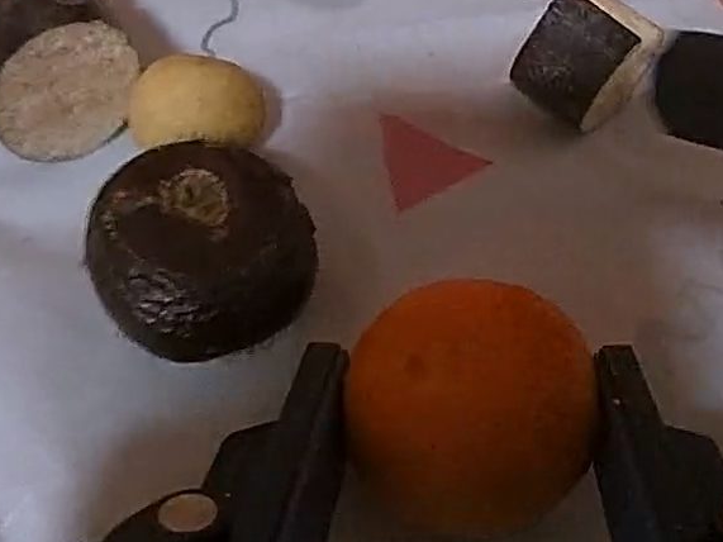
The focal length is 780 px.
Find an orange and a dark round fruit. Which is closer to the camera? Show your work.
Orange: pixel (469, 381), depth ≈ 10.0 cm
Dark round fruit: pixel (201, 238), depth ≈ 12.8 cm
Depths: 10.0 < 12.8
Closer: orange
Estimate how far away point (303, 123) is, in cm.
18.0
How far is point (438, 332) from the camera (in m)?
0.106
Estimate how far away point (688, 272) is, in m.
0.167
